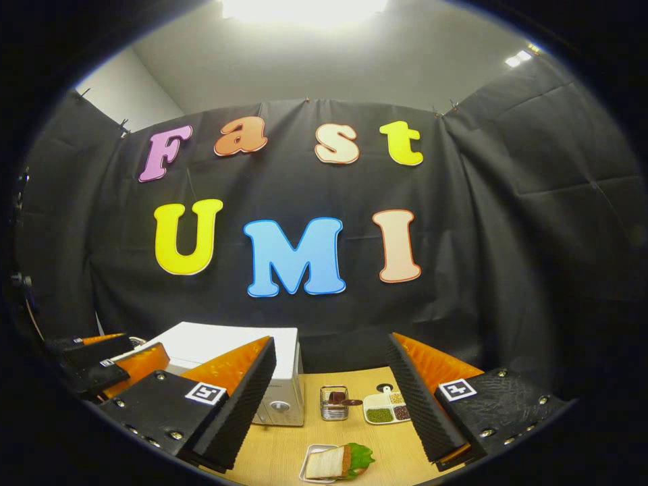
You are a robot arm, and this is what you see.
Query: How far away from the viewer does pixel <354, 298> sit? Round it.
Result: About 73 centimeters from the camera.
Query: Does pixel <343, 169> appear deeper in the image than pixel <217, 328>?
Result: Yes.
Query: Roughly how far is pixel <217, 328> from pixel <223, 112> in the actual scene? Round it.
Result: My estimate is 100 centimeters.
